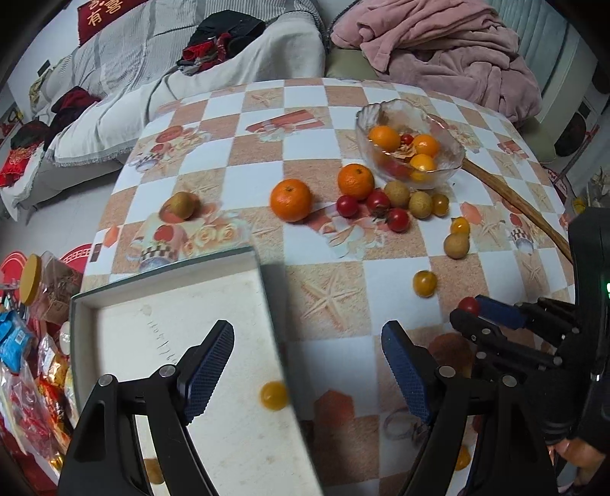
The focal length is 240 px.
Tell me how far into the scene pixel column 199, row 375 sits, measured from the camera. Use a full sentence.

The depth of pixel column 199, row 375 is 73 millimetres.

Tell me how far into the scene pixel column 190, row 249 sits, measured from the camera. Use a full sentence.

The depth of pixel column 190, row 249 is 206 millimetres.

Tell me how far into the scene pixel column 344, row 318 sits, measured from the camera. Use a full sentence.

The depth of pixel column 344, row 318 is 180 millimetres.

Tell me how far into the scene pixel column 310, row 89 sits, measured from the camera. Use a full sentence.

The depth of pixel column 310, row 89 is 311 millimetres.

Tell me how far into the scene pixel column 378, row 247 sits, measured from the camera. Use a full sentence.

The depth of pixel column 378, row 247 is 205 millimetres.

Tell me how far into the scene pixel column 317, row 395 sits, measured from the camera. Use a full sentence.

The depth of pixel column 317, row 395 is 155 millimetres.

